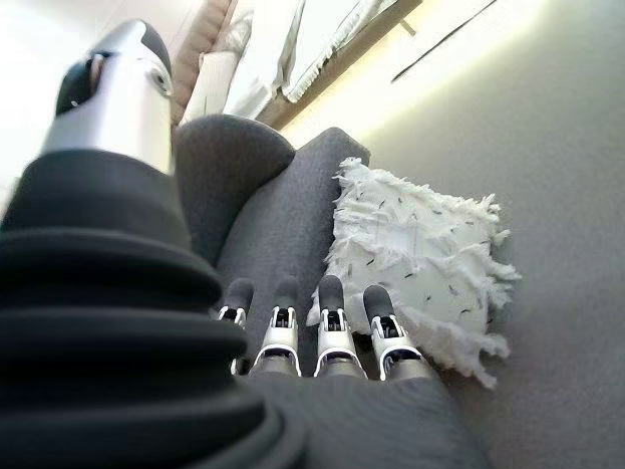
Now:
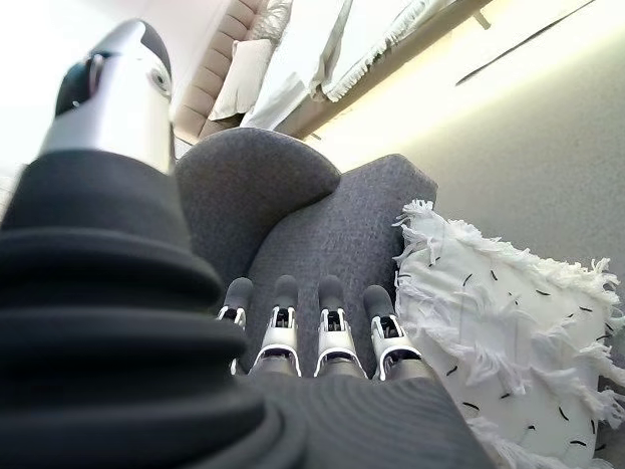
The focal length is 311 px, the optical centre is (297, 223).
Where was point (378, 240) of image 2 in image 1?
[322, 188]
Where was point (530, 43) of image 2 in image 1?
[443, 45]
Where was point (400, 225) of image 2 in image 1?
[338, 177]
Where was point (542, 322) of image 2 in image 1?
[434, 229]
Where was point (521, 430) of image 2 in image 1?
[421, 301]
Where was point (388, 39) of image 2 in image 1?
[333, 45]
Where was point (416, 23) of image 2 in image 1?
[354, 31]
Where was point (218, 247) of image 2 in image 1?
[193, 224]
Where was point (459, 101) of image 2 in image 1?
[394, 95]
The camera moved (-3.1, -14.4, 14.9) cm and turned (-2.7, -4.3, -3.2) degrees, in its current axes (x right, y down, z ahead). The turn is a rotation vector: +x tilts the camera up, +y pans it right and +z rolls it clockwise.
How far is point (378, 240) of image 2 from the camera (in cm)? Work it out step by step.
Match in image 1: (322, 188)
Lens distortion: small
Without the rotation = (322, 188) rotated by (2.7, 4.3, 3.2) degrees = (348, 175)
Shift in y = 175 - 240 = -65 px
Pixels from centre = 175 - 223 = -48 px
Depth = (focal length · move down - pixels from centre · move ahead) / shift = (311 · (-14.4) - (-48) · 14.9) / (-65) = (-4478.4 - (-715.2)) / (-65) = -3763.2 / (-65) = 57.9 cm
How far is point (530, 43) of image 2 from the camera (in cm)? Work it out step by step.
Match in image 1: (443, 45)
Lens distortion: too large to triangulate
Depth by eye ≈ 95.8 cm
